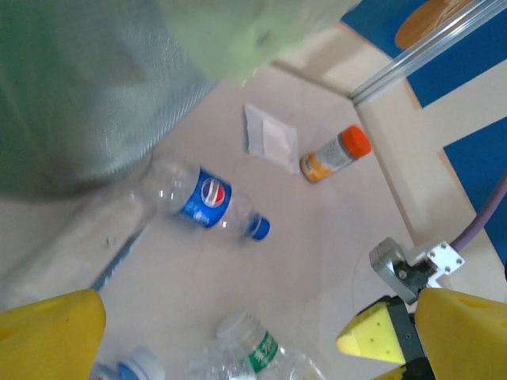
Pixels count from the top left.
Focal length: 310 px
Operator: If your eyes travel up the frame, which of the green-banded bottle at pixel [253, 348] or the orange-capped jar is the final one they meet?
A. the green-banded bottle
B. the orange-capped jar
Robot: B
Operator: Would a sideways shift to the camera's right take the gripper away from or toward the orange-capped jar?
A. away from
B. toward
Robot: B
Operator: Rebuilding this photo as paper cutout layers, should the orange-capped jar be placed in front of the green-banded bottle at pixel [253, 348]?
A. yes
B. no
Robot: B
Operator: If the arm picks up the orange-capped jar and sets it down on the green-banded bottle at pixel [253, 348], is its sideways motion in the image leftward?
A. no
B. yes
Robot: B
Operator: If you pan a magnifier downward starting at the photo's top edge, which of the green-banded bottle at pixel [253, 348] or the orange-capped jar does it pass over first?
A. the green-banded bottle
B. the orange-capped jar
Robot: B
